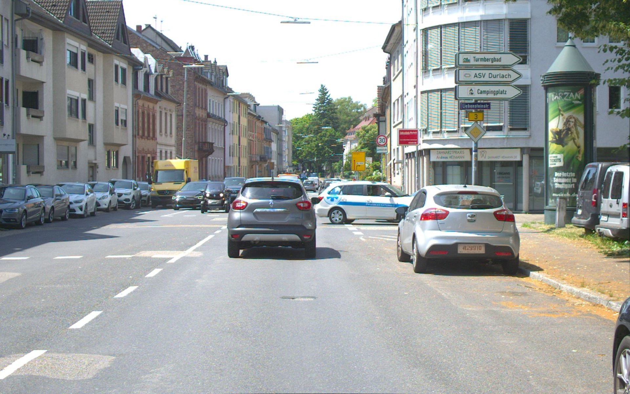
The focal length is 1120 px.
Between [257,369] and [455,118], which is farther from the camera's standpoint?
[455,118]

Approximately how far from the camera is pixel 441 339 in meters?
11.1

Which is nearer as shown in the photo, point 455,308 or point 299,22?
point 455,308

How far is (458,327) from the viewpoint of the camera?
11.8m

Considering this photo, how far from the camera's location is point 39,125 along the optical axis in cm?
5504

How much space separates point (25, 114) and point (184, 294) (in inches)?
1584

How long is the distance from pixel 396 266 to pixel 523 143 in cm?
2804

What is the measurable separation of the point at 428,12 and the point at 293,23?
25.4ft

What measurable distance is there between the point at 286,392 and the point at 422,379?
1078mm

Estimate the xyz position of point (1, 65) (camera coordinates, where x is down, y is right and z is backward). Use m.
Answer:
(-5.20, -12.82, -46.24)

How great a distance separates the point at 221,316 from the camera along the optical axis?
12500 millimetres

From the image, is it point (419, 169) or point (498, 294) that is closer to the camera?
point (498, 294)

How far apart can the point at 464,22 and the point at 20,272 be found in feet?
107

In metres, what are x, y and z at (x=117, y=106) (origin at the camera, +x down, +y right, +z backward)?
(-5.51, -12.52, -72.26)

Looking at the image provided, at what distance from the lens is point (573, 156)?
32111mm

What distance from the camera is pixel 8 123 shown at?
50.3 metres

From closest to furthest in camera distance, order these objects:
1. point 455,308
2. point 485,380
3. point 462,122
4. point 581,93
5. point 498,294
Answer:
1. point 485,380
2. point 455,308
3. point 498,294
4. point 581,93
5. point 462,122

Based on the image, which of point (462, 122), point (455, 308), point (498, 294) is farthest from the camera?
point (462, 122)

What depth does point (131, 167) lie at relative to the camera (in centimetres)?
7738

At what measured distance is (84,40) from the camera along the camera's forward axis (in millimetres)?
62395

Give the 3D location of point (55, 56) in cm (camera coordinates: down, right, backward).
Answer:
(-685, -1308, -5703)

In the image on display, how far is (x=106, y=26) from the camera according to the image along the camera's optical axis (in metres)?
72.9

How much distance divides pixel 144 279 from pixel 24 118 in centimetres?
3815
